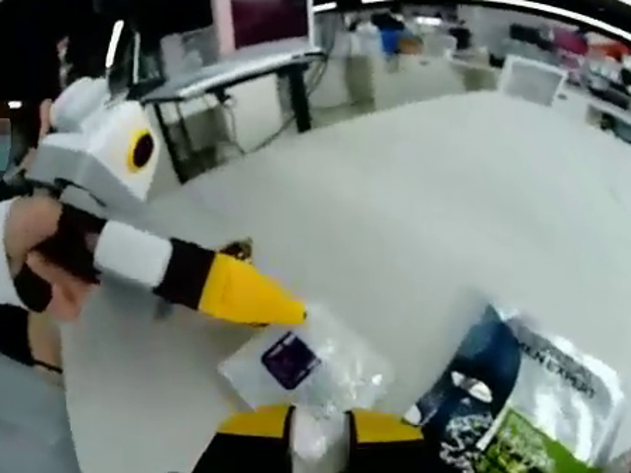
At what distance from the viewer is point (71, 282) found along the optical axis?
0.407ft

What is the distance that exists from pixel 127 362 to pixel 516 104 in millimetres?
952

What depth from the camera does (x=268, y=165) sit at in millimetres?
375

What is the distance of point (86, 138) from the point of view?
0.374 ft

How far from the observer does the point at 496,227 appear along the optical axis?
0.221m

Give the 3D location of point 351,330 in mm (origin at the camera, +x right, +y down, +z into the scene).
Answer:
(20, 53, 162)

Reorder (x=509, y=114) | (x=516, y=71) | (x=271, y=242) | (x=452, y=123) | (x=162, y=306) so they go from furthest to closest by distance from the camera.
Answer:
(x=516, y=71) → (x=509, y=114) → (x=452, y=123) → (x=271, y=242) → (x=162, y=306)

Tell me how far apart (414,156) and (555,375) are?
293mm

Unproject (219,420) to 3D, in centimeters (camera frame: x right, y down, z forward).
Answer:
(-5.0, 9.2, 12.5)

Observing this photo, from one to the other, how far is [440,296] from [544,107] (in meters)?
0.905

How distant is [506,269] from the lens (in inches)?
7.16

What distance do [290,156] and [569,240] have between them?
33.8cm

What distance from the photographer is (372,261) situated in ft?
0.678

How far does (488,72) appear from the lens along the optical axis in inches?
74.97

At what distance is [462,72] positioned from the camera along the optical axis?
6.560 feet

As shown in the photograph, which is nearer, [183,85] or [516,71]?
[183,85]

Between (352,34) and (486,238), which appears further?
(352,34)

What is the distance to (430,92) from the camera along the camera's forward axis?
87.78 inches

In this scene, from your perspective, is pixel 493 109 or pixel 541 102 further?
pixel 541 102

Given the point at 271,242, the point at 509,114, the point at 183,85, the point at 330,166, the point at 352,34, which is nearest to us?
the point at 271,242

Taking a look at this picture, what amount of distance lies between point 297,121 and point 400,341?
0.644 metres

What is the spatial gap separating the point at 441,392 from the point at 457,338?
37mm

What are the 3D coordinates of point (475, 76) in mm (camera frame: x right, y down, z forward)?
(1306, -1381, 1985)
